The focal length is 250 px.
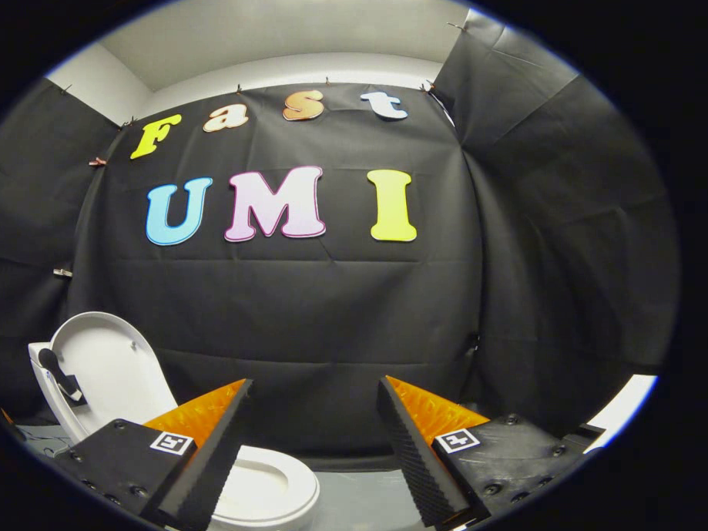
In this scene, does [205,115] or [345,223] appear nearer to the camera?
[345,223]

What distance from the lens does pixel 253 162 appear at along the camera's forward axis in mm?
929

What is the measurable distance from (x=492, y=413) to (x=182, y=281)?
4.021 feet

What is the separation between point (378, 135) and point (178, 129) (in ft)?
3.61

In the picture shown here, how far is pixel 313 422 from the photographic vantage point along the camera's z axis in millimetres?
690

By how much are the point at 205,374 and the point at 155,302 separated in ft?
1.24

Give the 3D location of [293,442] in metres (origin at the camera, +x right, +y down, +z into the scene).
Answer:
(-0.186, 0.717, 0.662)

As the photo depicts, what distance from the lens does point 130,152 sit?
35.33 inches

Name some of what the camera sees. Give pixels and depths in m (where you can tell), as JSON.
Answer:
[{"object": "black cloth wall", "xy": [313, 300], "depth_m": 0.795}, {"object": "small dark fitting", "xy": [60, 376]}, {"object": "square black-and-white marker tag", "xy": [171, 442]}]

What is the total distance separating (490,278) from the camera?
78.1 cm

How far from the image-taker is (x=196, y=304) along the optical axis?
2.477ft

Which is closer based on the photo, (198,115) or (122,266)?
(122,266)

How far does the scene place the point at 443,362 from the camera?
2.482 feet

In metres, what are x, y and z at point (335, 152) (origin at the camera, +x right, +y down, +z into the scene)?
(-0.061, -0.532, 0.944)

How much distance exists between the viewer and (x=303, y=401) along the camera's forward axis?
2.324 ft

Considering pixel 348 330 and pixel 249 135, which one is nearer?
pixel 348 330

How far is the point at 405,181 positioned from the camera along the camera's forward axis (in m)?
0.90

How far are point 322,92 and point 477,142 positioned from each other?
86.6 cm
